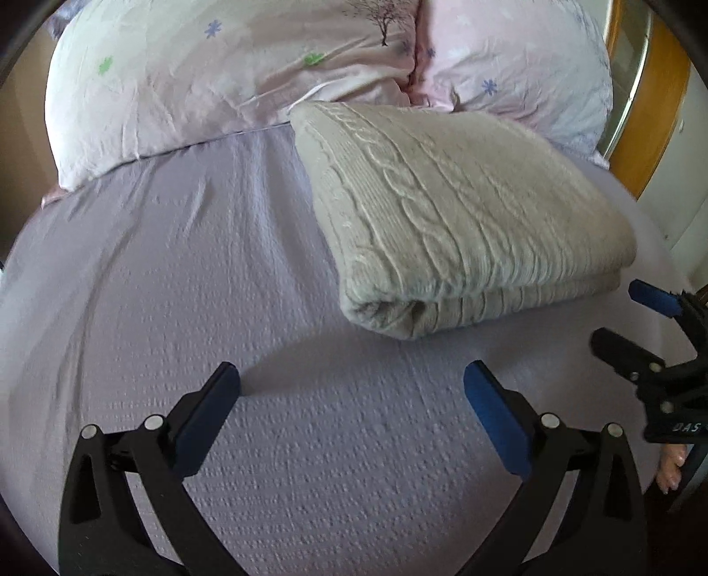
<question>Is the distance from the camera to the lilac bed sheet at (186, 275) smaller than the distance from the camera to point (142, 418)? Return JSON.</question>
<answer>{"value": false}</answer>
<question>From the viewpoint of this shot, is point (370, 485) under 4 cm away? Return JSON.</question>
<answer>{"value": false}</answer>
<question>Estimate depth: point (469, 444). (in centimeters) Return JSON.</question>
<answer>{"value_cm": 9.8}</answer>
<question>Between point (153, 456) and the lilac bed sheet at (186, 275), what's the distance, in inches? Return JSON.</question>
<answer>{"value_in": 4.6}</answer>
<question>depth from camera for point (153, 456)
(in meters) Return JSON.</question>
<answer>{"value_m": 0.046}</answer>
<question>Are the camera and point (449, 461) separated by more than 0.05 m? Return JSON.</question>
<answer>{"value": true}</answer>
